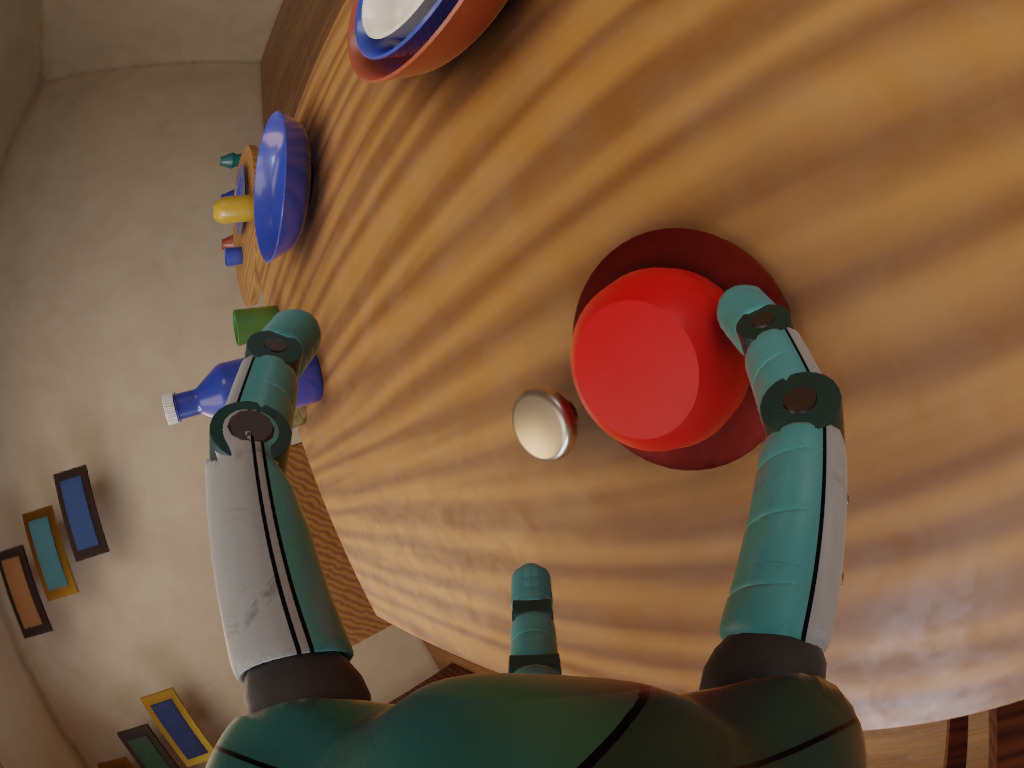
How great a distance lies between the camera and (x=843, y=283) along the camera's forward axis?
0.116 m

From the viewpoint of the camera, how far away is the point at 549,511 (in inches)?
10.37

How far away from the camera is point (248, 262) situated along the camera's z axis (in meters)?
1.548

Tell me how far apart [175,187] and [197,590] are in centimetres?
346.6

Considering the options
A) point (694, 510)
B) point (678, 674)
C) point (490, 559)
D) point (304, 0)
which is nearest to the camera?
point (694, 510)

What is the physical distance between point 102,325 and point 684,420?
3.680 meters

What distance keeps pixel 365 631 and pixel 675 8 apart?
6.382ft

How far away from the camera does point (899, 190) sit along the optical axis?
0.088m

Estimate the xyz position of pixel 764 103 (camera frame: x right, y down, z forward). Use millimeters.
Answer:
(106, -118, 115)

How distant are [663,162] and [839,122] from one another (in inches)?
3.34

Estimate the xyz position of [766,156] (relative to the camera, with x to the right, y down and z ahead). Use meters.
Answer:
(0.105, -0.094, 0.124)

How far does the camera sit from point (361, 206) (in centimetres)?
35.8

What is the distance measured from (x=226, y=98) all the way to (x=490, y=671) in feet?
20.218

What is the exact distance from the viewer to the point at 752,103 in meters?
0.119

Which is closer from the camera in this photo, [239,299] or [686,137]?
[686,137]

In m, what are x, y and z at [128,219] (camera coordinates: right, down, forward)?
(-3.366, -1.444, 2.147)

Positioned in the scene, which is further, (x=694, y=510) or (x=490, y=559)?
(x=490, y=559)

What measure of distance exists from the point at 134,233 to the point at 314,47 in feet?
7.107

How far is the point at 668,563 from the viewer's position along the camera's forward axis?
0.203 meters

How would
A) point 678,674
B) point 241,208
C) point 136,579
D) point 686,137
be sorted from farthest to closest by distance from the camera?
point 136,579 → point 241,208 → point 678,674 → point 686,137

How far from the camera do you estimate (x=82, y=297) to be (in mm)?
1790

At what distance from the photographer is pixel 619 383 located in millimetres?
147
